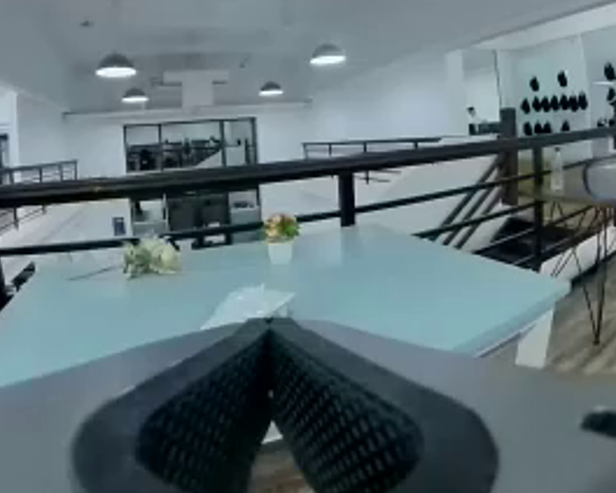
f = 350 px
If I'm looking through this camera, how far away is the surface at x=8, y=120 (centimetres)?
Around 387.5 centimetres.
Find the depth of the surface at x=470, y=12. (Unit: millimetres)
Around 3327 millimetres.
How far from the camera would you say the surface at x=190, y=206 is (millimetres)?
Around 7810 millimetres.
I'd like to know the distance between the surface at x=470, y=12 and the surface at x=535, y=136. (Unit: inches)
Around 98.3 inches.
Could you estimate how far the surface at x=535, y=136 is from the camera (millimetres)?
Around 1908 millimetres.
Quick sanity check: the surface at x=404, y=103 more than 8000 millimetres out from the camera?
No.
